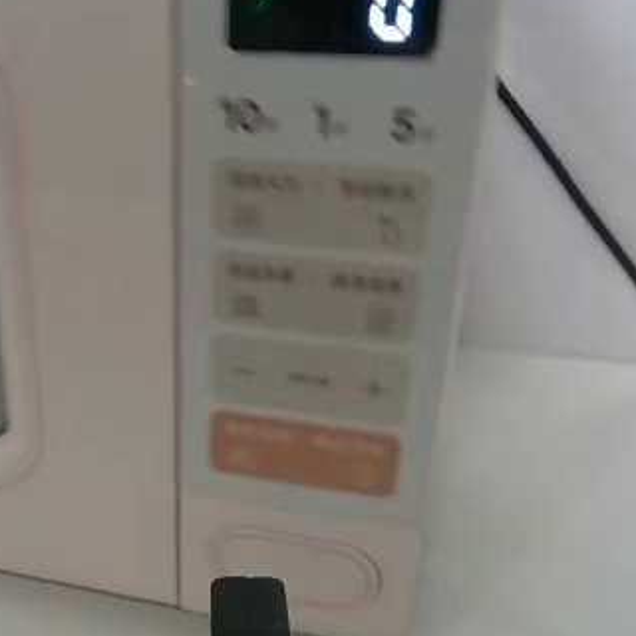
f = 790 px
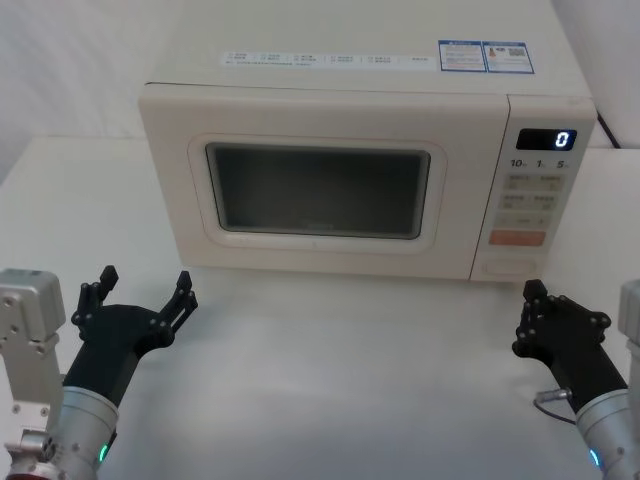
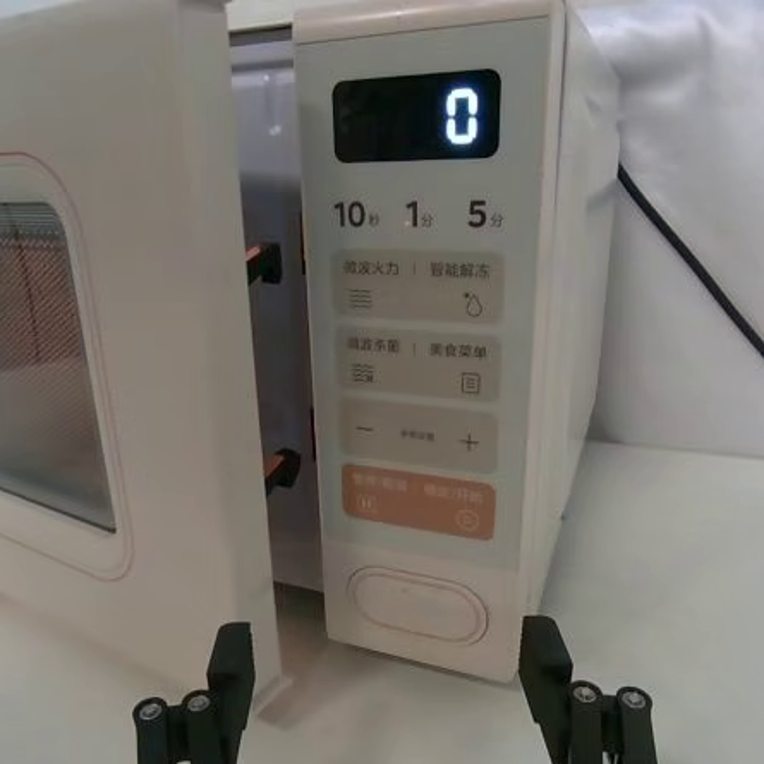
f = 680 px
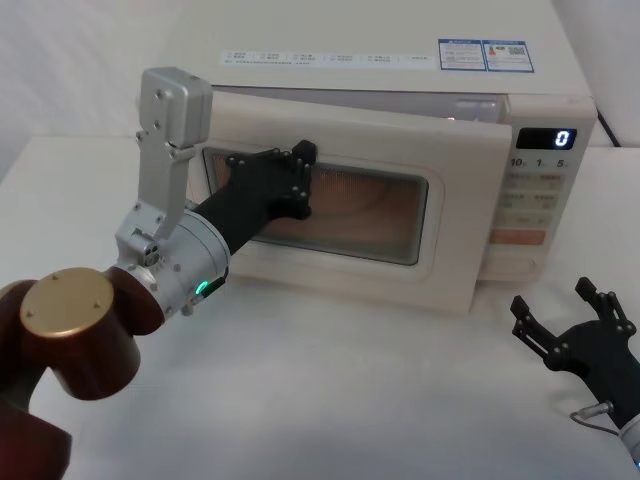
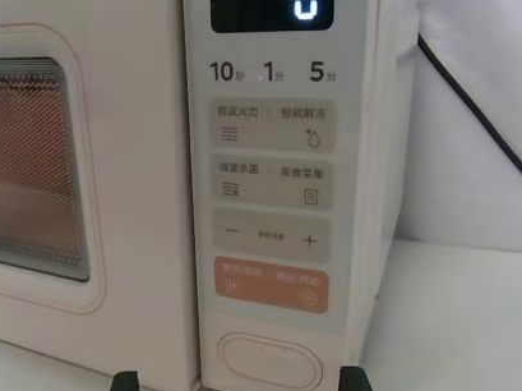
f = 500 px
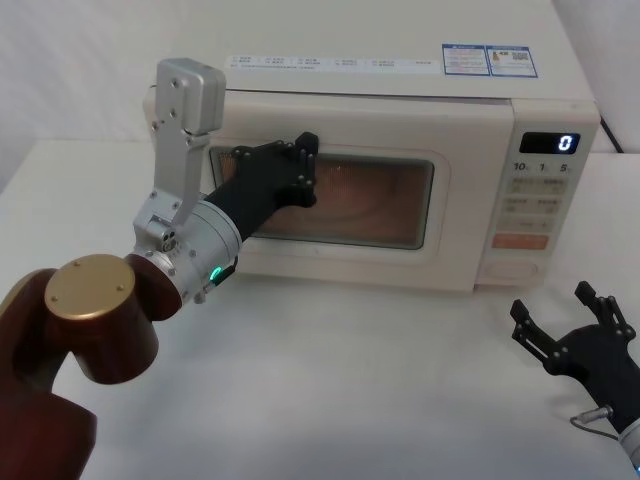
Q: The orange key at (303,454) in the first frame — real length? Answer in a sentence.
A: My estimate is 2.3 inches.
